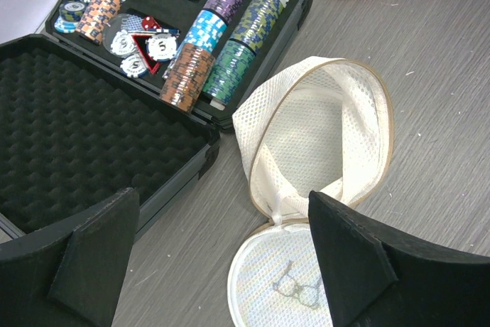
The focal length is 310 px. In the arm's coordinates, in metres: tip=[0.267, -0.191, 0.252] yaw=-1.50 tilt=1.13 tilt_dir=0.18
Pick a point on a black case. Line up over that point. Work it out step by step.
Black case: at (55, 131)
Going straight down, the gripper lands at: (270, 217)
Offset right in the picture ~ -0.231 m
Offset up in the picture ~ 0.096 m
Picture right, in the arm's axes = (cos(yaw), sin(yaw)) = (cos(-1.50), sin(-1.50)) = (0.071, -0.997)
Picture up, in the arm's axes = (-sin(yaw), cos(yaw)) = (0.997, 0.071)
Move = offset right * picture right + offset up * picture up = -0.231 * (0.071, -0.997) + 0.096 * (0.997, 0.071) = (0.079, 0.237) m
Goal = tip + move = (0.267, -0.191) + (0.079, 0.237) = (0.346, 0.046) m
Distance to move = sqrt(0.079**2 + 0.237**2) = 0.250 m
Lined up to begin with (within 0.02 m)? 0.250 >= 0.02, so no
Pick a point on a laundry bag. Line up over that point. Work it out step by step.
Laundry bag: at (314, 117)
Going straight down, the gripper lands at: (270, 217)
Offset right in the picture ~ 0.059 m
Offset up in the picture ~ 0.121 m
Picture right, in the arm's axes = (cos(yaw), sin(yaw)) = (cos(-1.50), sin(-1.50)) = (0.071, -0.997)
Picture up, in the arm's axes = (-sin(yaw), cos(yaw)) = (0.997, 0.071)
Move = offset right * picture right + offset up * picture up = 0.059 * (0.071, -0.997) + 0.121 * (0.997, 0.071) = (0.125, -0.050) m
Goal = tip + move = (0.267, -0.191) + (0.125, -0.050) = (0.392, -0.241) m
Distance to move = sqrt(0.125**2 + (-0.050)**2) = 0.135 m
Lined up to begin with (within 0.02 m)? 0.135 >= 0.02, so no
